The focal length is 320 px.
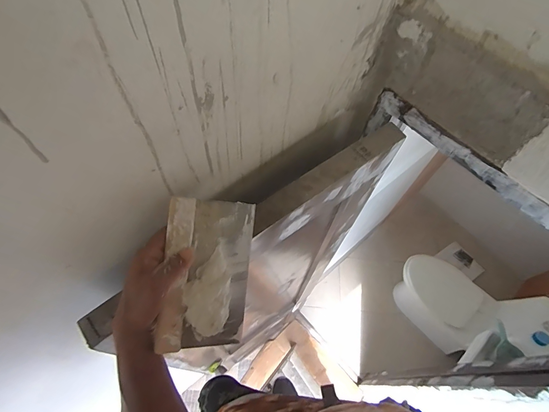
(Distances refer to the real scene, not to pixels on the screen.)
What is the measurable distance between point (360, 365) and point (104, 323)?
2.581 m

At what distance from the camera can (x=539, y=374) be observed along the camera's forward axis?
83.6 cm

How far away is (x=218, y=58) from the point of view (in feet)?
1.116

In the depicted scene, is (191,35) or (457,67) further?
(457,67)

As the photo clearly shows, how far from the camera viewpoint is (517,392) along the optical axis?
892mm

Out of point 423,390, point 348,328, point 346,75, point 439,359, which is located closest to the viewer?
point 346,75

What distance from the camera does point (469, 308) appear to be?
225.6 cm

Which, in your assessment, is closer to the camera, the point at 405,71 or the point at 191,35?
the point at 191,35

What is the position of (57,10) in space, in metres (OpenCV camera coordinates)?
(-0.144, -0.130, 0.216)

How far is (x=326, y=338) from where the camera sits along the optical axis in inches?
102.52

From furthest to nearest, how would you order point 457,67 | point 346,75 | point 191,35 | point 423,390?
point 423,390
point 346,75
point 457,67
point 191,35

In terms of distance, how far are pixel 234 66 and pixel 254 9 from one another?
0.202ft

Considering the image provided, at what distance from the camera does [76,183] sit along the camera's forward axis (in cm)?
32.5

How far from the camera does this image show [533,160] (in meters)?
0.478

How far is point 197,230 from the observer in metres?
0.424

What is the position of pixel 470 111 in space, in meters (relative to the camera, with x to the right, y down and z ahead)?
(0.308, -0.149, 0.510)

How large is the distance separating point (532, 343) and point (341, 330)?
4.126 ft

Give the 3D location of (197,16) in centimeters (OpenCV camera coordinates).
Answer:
(-6.9, -16.9, 29.0)

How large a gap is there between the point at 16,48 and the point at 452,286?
2697 mm

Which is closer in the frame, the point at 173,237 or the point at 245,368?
the point at 173,237

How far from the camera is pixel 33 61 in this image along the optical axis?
22.6 cm

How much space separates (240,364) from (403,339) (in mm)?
1270

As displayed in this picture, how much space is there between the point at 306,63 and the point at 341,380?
262.6 cm
